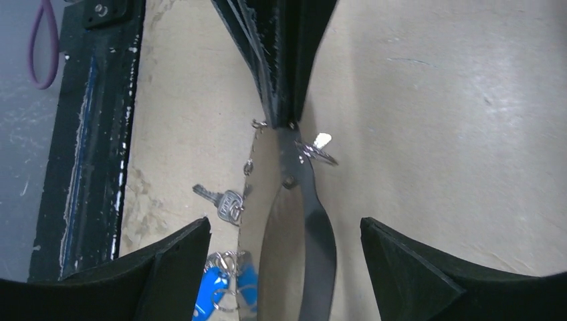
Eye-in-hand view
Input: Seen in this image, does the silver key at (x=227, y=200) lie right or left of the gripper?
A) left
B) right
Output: A
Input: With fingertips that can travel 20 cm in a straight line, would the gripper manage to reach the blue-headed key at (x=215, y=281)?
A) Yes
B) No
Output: A
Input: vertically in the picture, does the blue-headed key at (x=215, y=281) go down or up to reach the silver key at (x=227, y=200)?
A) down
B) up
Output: B
